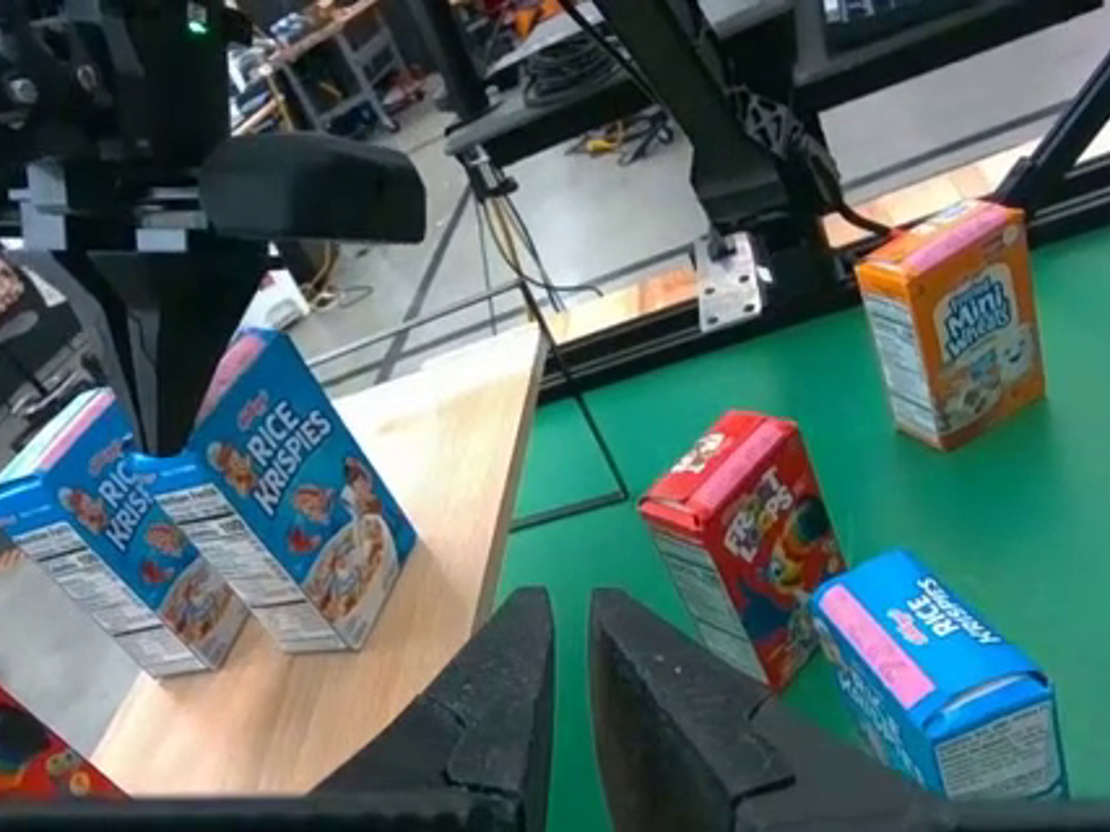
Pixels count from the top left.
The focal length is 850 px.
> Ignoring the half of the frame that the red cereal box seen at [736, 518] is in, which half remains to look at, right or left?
left
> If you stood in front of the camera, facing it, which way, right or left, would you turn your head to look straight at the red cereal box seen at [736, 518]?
left
